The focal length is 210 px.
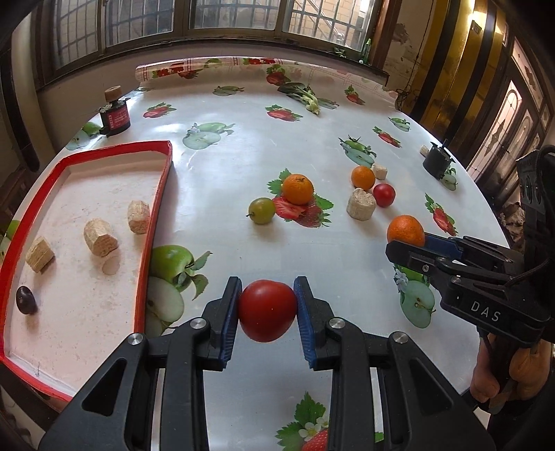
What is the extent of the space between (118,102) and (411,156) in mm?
638

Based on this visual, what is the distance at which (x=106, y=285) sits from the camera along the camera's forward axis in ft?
0.48

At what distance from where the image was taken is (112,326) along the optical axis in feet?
0.42

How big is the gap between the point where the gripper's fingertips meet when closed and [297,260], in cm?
7.4

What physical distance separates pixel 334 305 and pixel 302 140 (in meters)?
0.27

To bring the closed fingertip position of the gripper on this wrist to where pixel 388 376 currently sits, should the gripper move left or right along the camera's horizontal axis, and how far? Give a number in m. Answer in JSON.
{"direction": "right", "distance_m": 0.044}

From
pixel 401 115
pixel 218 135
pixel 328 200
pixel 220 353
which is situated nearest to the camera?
pixel 220 353

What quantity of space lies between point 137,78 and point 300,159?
514 millimetres

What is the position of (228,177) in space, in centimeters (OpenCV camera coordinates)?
(-4.8, -6.3, 25.8)

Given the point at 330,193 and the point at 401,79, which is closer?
the point at 330,193

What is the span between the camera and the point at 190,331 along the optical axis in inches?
2.81

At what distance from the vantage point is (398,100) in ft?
3.77

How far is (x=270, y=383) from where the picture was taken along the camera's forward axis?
0.13m

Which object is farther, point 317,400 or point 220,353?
point 317,400

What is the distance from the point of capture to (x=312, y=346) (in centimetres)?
7.0

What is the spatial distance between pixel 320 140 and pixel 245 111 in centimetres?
16.7

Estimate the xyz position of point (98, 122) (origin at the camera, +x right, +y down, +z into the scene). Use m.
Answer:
(-0.356, -0.221, 0.305)

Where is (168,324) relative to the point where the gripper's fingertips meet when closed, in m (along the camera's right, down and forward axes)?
(-0.078, 0.042, 0.015)

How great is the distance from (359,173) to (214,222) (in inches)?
7.82

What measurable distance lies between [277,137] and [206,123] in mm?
133

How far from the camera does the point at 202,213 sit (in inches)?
8.57

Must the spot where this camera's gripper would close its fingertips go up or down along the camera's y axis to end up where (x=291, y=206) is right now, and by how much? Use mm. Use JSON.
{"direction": "up", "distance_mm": 58}

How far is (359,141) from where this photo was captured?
381mm

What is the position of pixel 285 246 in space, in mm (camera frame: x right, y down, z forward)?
(18, 18, 207)

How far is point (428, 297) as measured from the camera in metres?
0.19

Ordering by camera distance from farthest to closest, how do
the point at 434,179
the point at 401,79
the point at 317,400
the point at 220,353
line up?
the point at 401,79 → the point at 434,179 → the point at 317,400 → the point at 220,353

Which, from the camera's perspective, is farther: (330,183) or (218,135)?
(218,135)
